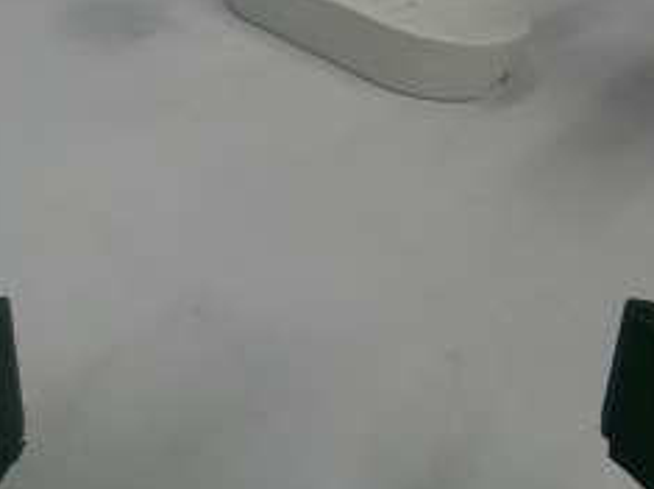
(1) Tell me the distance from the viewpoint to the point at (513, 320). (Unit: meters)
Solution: 0.207 m
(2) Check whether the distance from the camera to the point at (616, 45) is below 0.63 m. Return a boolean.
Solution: true
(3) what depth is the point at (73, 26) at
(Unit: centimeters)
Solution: 30.1 cm
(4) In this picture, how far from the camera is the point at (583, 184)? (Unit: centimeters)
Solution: 27.7 cm
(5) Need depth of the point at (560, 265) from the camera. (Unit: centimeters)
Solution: 23.3 cm
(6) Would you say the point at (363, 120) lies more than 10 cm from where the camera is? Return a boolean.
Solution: true
